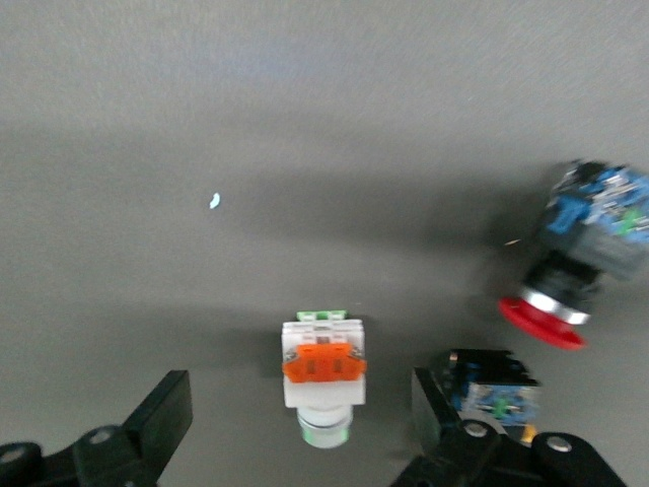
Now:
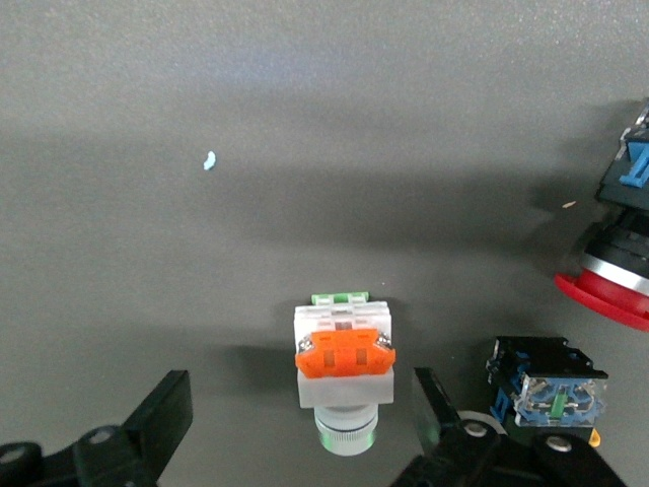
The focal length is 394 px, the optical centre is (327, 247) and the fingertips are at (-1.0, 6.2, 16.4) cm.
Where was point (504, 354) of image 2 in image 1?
[458, 364]
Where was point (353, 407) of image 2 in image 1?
[330, 407]
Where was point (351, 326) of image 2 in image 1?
[329, 340]
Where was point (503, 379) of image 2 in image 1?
[456, 385]
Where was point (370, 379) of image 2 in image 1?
[344, 384]
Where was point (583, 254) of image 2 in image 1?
[519, 284]
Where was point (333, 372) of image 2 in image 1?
[313, 378]
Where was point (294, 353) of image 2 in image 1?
[281, 361]
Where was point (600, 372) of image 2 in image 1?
[535, 381]
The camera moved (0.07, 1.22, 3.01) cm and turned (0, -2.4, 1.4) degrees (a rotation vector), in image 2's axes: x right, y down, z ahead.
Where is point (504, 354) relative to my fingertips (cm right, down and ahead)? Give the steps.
In image 1: (458, 364)
Lens distortion: small
With the camera's turn undone = (458, 364) rotated by (0, 2.4, -1.4) degrees = (479, 362)
Disparity in x = 479 - 504 = -25 px
Pixels from centre = 479 - 327 = 152 px
Depth = (focal length · move right - pixels from centre · move ahead) / disparity = (394 · 0.07 - 152 · 3.01) / (-25) = (27.58 - 457.52) / (-25) = -429.94 / (-25) = 17.2 cm
Right of the camera = (x - centre x) · depth / focal length = (504 - 327) · 17.2 / 394 = 7.7 cm
Down from the camera = (y - centre y) · depth / focal length = (354 - 247) · 17.2 / 394 = 4.7 cm
Offset = (right, down, depth) - fingertips = (7.7, 4.7, 17.2) - (-1.0, 6.2, 16.4) = (8.7, -1.5, 0.8) cm
Would closing now pinch that exact spot? no
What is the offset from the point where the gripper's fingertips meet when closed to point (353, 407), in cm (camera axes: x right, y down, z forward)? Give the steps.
In image 1: (330, 407)
Lens distortion: small
With the camera's turn undone = (330, 407) rotated by (0, 2.4, -1.4) degrees = (350, 407)
Disparity in x = 350 - 353 = -3 px, too small to triangulate
Depth ≈ 15.5 cm
Right of the camera = (x - centre x) · depth / focal length = (353 - 327) · 15.5 / 394 = 1.0 cm
Down from the camera = (y - centre y) · depth / focal length = (407 - 247) · 15.5 / 394 = 6.3 cm
Offset = (right, down, depth) - fingertips = (1.0, 6.3, 15.5) - (-1.0, 6.2, 16.4) = (2.0, 0.1, -0.9) cm
Would closing now pinch that exact spot? maybe
